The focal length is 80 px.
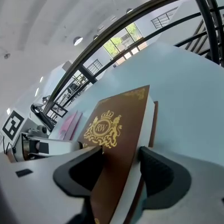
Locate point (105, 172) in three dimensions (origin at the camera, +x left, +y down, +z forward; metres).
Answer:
(0.009, 0.084, 0.104)

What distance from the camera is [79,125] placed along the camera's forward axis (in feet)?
1.21

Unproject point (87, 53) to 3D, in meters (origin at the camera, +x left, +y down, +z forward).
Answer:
(0.221, -0.506, 0.639)

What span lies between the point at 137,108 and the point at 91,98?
417 millimetres

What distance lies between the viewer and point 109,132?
0.13m

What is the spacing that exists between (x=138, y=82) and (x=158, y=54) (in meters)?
0.18

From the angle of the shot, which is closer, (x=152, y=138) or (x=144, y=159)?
(x=144, y=159)

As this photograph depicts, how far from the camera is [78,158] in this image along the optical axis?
7.2 centimetres

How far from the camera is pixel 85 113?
0.41 m

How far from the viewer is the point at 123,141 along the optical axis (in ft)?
0.37

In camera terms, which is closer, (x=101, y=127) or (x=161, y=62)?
(x=101, y=127)

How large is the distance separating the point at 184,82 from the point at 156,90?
0.07 m

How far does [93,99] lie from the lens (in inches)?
18.59

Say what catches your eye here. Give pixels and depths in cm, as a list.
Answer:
- book [114, 132]: 12.4 cm

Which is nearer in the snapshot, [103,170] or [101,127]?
[103,170]

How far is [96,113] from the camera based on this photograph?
0.570 ft

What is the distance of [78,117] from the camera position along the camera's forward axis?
1.364 ft

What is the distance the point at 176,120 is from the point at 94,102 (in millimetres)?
376
